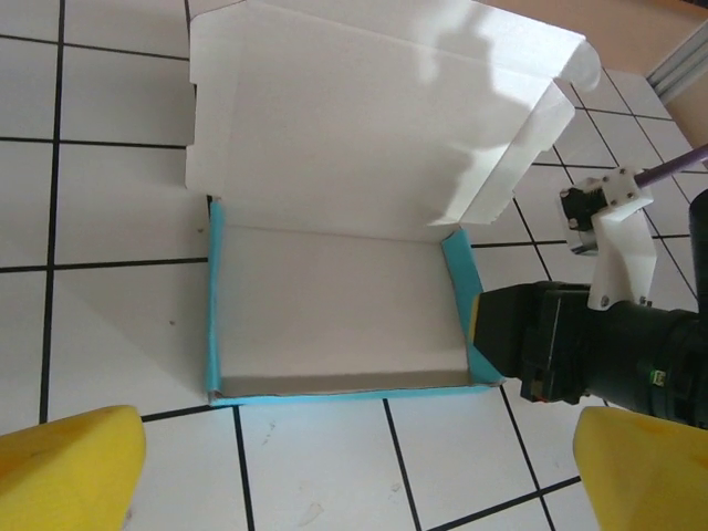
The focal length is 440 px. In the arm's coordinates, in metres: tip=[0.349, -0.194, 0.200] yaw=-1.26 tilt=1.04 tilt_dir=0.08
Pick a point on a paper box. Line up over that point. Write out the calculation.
Paper box: pixel (365, 127)
Where the gripper would land: (235, 487)
Offset right in the picture: about 0.039 m
Offset up in the picture: about 0.194 m
Picture right, in the arm's axes = (cos(yaw), sin(yaw)) = (cos(-1.26), sin(-1.26)) = (0.306, -0.952)
Picture up, in the arm's axes = (-sin(yaw), cos(yaw)) = (0.952, 0.306)
Move = offset right * picture right + offset up * picture up = 0.039 * (0.306, -0.952) + 0.194 * (0.952, 0.306) = (0.197, 0.022) m
Target = tip + move = (0.349, -0.194) + (0.197, 0.022) = (0.546, -0.172) m
Distance to move = sqrt(0.197^2 + 0.022^2) = 0.198 m
Lined up already (within 0.02 m)? 0.198 >= 0.02, so no
